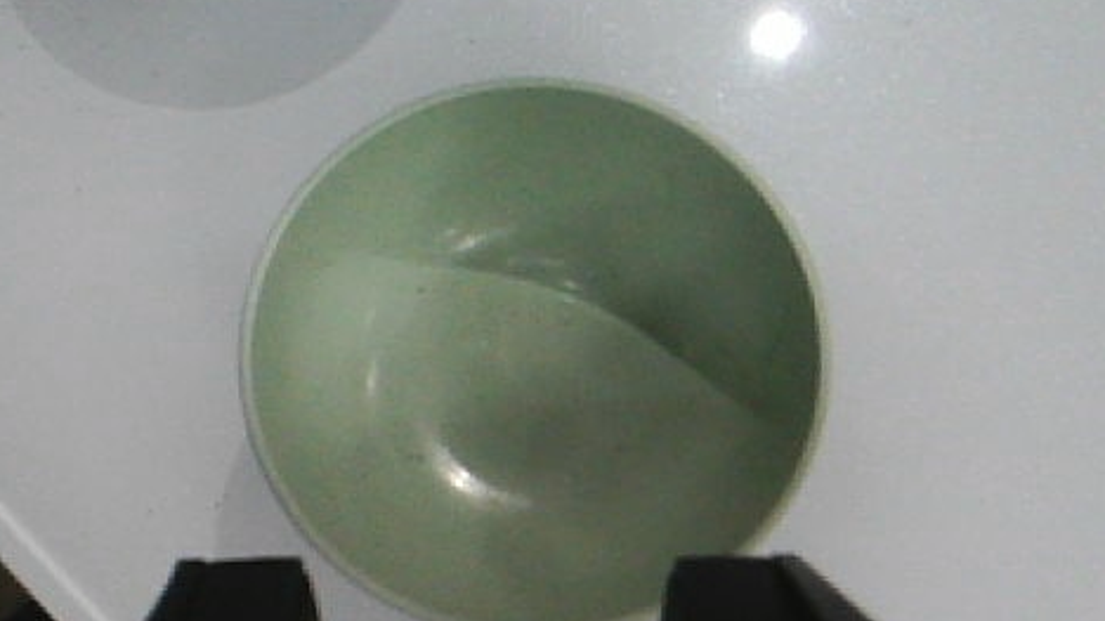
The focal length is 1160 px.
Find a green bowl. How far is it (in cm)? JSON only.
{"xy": [534, 338], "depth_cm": 31.0}
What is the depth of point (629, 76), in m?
0.35
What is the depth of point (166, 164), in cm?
34.6
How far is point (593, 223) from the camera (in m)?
0.30
